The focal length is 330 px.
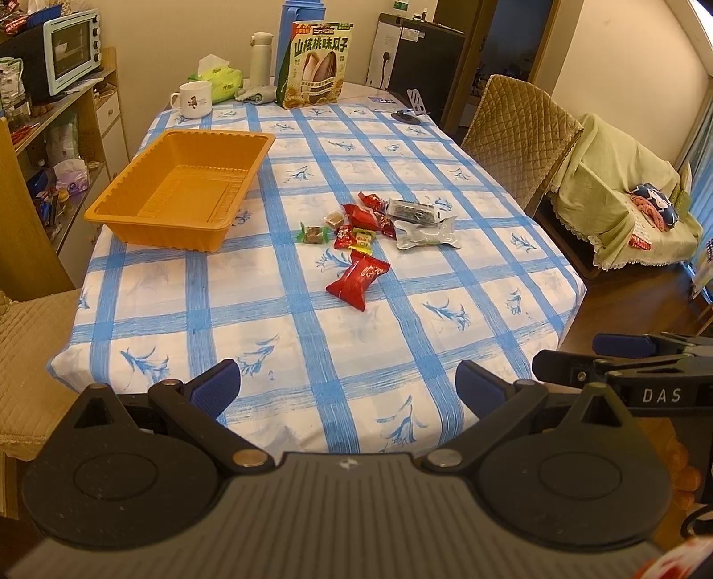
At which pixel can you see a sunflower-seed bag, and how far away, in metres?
[317,65], 0.726 metres

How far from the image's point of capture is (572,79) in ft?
5.00

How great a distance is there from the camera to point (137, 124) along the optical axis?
4.088 feet

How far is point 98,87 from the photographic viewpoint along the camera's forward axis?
950 mm

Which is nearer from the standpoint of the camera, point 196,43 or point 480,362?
point 480,362

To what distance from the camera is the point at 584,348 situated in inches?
53.78

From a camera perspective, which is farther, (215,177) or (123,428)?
(215,177)

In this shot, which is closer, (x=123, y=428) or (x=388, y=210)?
(x=123, y=428)

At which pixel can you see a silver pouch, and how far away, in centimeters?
(428, 233), 47.0 centimeters

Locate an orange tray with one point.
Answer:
[134, 216]

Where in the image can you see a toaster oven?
(67, 49)

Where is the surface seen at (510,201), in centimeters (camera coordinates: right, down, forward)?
(35.0, -17.2, 64.1)

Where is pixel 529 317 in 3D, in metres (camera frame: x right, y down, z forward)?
(0.258, 0.051, 0.419)

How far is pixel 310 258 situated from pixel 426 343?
0.18 m

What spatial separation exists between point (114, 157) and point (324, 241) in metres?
1.35

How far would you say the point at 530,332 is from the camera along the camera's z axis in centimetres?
39.9

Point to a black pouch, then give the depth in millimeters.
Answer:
(412,210), 502 millimeters

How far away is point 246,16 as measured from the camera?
1038 mm

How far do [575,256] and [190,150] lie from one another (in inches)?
88.07

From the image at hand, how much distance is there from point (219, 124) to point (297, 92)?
0.744ft

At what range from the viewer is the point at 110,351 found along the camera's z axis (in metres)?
0.28

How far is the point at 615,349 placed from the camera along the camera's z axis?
19.6 cm

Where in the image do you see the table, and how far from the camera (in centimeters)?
(290,339), 33.9 centimeters
